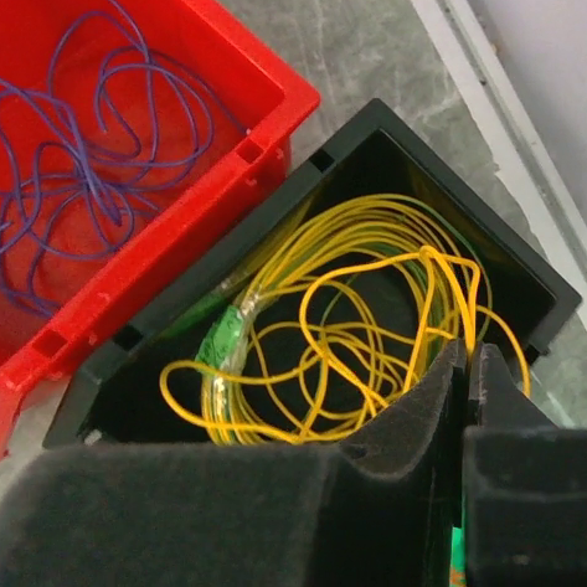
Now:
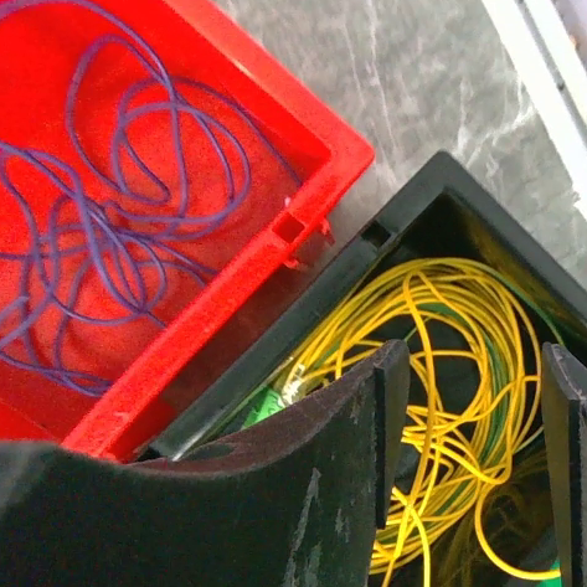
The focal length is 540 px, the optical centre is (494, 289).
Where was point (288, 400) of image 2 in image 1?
[247, 316]
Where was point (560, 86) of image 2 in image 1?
[482, 81]
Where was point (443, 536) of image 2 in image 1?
hidden
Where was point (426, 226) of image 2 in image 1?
[362, 166]
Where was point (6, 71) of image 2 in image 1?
[6, 29]
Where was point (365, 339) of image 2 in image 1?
[313, 270]
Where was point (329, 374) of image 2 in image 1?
[284, 294]
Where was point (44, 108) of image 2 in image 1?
[31, 69]
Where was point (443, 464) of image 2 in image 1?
[387, 381]
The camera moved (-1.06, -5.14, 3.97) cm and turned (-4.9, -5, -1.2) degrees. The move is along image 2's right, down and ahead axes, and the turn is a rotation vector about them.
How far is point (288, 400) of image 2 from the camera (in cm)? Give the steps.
Match in image 1: (247, 316)
Lens distortion: small
Corrected for the turn = (247, 316) rotated by (4.9, 5, 1.2) degrees = (302, 265)
Parallax in y = 265 - 400 = -135 px
Pixels from centre = 265 - 289 = -24 px
Depth = (focal length · move down - pixels from centre · move ahead) / parallax = (540 · (-5.14) - (-24) · 3.97) / (-135) = (-2775.6 - (-95.28)) / (-135) = -2680.32 / (-135) = 19.9 cm
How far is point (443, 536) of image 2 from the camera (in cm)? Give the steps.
Match in image 1: hidden, so can't triangulate
Depth ≈ 22.6 cm
